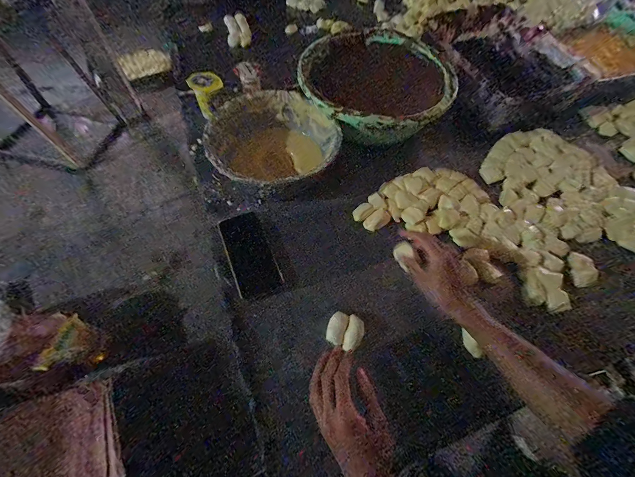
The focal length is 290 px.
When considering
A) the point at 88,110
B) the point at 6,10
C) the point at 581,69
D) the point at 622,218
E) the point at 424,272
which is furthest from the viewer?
the point at 88,110

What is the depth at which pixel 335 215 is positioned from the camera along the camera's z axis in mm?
592

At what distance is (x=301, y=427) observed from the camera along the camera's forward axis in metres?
0.433

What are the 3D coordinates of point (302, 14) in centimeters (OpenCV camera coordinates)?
(-5.7, -82.5, 107.5)

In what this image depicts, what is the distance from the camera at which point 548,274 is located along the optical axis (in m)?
0.531

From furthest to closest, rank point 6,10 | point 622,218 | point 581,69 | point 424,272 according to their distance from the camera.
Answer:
1. point 6,10
2. point 581,69
3. point 622,218
4. point 424,272

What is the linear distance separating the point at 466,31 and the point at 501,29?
91mm

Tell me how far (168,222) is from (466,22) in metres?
1.529

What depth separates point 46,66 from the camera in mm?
1842

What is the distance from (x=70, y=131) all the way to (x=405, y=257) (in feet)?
8.055

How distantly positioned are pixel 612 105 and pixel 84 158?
8.597 ft

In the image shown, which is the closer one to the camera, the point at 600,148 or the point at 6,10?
the point at 600,148

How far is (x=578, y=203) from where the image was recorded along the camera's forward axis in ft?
1.995

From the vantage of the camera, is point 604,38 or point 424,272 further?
point 604,38

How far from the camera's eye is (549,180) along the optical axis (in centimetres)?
65.4

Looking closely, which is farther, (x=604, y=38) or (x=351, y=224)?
(x=604, y=38)

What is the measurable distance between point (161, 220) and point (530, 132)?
1.629 meters

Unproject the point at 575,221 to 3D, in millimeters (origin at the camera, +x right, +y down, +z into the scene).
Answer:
(524, -35, 591)

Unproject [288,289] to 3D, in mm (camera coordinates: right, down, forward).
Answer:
(-54, 95, 542)

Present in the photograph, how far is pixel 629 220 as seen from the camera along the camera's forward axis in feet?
1.957

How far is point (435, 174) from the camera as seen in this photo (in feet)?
2.108

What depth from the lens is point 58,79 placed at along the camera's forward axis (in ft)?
6.448

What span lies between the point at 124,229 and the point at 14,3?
1201 millimetres
